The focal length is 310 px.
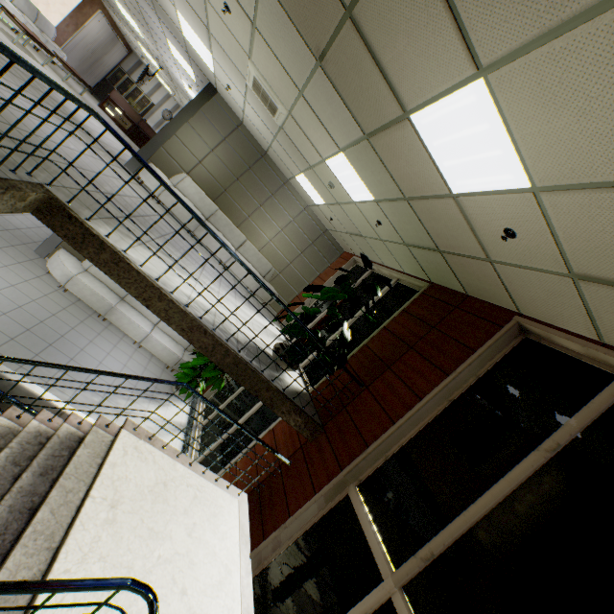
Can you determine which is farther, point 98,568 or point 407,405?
point 407,405

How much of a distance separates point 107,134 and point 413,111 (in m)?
11.4

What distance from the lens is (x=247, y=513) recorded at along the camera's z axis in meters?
4.93

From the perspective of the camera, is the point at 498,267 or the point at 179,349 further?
the point at 179,349

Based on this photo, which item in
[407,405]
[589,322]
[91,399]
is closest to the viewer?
[589,322]

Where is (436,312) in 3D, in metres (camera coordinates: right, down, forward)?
(2.25, 0.09, 5.36)

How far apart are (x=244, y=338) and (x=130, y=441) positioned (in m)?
2.17

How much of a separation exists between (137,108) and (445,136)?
68.2 ft

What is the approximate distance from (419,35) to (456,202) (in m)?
1.71

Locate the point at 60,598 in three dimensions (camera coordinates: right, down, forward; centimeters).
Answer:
(-196, 232, 245)

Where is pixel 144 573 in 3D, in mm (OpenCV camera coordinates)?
(-1625, 2661, 3068)

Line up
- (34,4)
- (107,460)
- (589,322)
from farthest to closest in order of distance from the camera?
1. (34,4)
2. (107,460)
3. (589,322)

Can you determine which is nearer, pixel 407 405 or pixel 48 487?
pixel 48 487

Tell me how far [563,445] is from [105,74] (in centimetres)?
2369

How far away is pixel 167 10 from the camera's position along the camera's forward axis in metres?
6.78

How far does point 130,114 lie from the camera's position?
1515 cm

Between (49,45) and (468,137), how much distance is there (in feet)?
54.3

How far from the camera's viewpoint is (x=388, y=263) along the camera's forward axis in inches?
296

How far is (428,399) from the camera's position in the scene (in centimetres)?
418

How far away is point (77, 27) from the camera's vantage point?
13.1 metres

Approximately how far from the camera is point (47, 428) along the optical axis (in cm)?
393

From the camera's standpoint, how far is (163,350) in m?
9.38

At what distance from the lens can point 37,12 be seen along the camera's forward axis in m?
11.1
